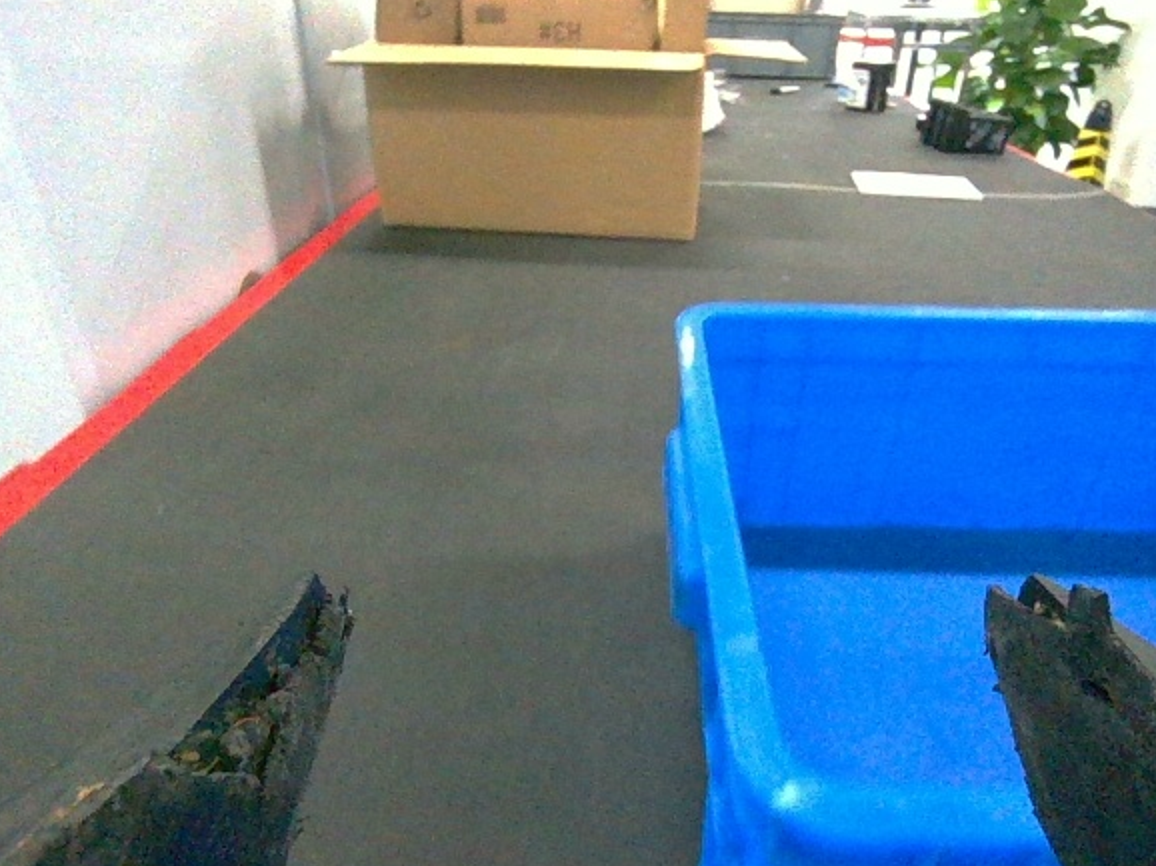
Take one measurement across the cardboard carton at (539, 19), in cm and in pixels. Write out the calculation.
Actual span: about 25.4 cm
Opposite edges: (464, 18), (656, 21)
Span in the image = sqrt((656 - 464)^2 + (21 - 18)^2) = 192 px
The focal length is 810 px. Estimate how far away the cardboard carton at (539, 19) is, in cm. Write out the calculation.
Distance from the camera = focal length * actual span / span in the image = 810 * 25.4 / 192 = 107.2 cm
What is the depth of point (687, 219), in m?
1.139
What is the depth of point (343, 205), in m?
1.289
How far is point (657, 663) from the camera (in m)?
0.470
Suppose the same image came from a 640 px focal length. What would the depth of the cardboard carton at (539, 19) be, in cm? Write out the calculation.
Distance from the camera = focal length * actual span / span in the image = 640 * 25.4 / 192 = 84.7 cm
